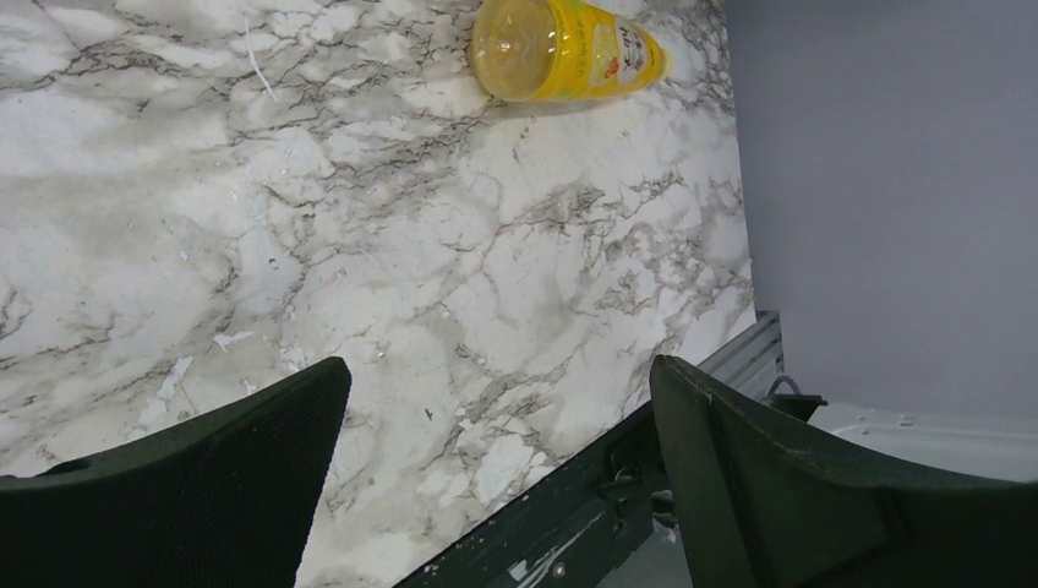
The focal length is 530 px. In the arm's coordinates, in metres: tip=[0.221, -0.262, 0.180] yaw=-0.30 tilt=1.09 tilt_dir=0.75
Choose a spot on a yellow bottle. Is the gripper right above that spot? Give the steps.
Yellow bottle: at (556, 52)
Where the gripper would land: (276, 338)
Offset right in the picture ~ 0.139 m
Offset up in the picture ~ 0.170 m
Picture right, in the arm's axes = (cos(yaw), sin(yaw)) = (cos(-0.30), sin(-0.30)) = (0.955, -0.296)
Picture up, in the arm's axes = (-sin(yaw), cos(yaw)) = (0.296, 0.955)
Move = offset right * picture right + offset up * picture up = 0.139 * (0.955, -0.296) + 0.170 * (0.296, 0.955) = (0.183, 0.121) m
New position = tip + move = (0.221, -0.262) + (0.183, 0.121) = (0.404, -0.141) m
Length of the move = sqrt(0.183**2 + 0.121**2) = 0.219 m
Lined up (within 0.02 m)? 0.219 >= 0.02, so no
